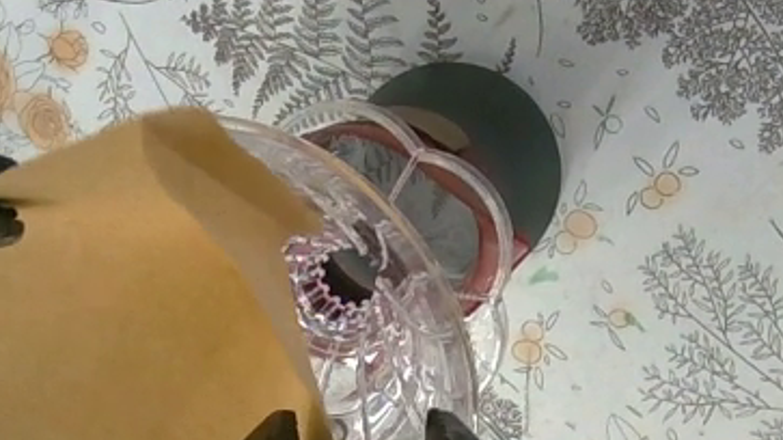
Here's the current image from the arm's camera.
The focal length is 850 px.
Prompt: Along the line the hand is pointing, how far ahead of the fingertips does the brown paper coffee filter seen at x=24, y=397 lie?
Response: Approximately 0.012 metres

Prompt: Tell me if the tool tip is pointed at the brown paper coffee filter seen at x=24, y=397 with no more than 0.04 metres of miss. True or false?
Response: False

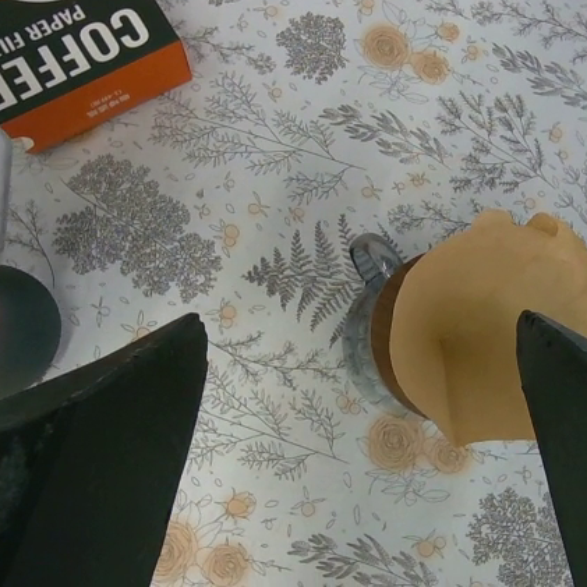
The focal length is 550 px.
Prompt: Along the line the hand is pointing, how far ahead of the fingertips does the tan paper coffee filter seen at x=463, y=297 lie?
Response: Approximately 0.062 metres

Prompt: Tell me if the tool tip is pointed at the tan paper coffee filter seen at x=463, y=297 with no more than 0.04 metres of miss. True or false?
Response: False

